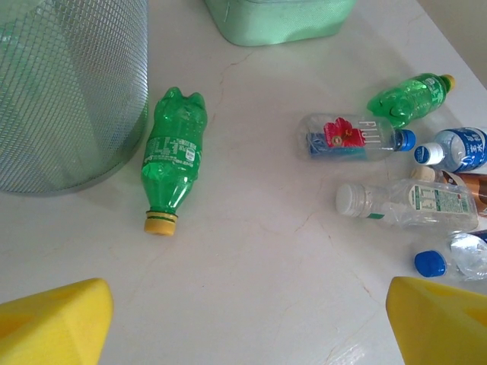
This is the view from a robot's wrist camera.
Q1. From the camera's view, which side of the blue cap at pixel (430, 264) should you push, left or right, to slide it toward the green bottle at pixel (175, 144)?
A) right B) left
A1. A

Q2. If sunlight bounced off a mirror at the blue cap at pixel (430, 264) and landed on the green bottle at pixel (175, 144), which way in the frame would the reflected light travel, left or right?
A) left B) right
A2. A

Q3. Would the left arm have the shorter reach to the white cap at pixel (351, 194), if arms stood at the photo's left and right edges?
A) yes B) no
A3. B

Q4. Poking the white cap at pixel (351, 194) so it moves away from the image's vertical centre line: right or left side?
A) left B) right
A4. A

